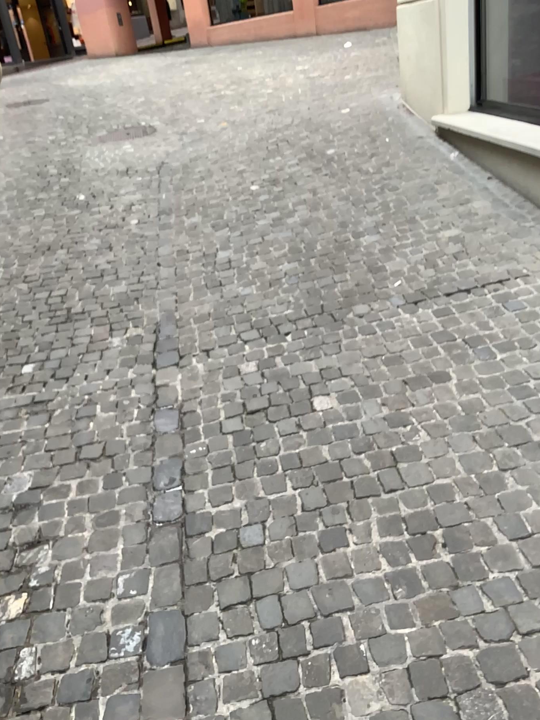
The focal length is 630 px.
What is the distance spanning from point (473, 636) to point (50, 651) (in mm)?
1170

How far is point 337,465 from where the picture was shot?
231 centimetres

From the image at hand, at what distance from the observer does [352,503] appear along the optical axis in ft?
7.03

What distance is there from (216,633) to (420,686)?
57 centimetres

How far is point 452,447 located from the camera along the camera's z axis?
2.28 m

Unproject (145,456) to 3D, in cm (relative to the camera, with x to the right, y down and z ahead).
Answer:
(-50, 39, 254)

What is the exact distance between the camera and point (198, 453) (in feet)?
8.20

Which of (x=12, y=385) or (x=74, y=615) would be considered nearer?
(x=74, y=615)

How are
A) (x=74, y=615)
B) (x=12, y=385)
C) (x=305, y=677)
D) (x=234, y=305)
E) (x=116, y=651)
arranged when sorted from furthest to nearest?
1. (x=234, y=305)
2. (x=12, y=385)
3. (x=74, y=615)
4. (x=116, y=651)
5. (x=305, y=677)

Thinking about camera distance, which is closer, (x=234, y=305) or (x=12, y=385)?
(x=12, y=385)

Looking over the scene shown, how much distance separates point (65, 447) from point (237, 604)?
1136mm

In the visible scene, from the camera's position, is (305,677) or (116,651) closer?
(305,677)

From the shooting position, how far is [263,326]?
3.28m

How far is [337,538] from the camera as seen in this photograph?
203cm

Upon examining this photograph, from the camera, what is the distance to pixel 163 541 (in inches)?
84.0

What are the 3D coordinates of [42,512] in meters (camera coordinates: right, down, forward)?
(-0.84, 0.56, 2.34)

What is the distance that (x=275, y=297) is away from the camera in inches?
140

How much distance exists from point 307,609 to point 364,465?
62 centimetres

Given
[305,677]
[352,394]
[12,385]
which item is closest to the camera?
[305,677]

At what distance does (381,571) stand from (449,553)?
21 cm

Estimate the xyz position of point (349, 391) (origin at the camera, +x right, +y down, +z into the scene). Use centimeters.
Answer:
(33, 13, 267)

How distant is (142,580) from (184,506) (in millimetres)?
329

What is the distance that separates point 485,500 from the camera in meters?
2.04
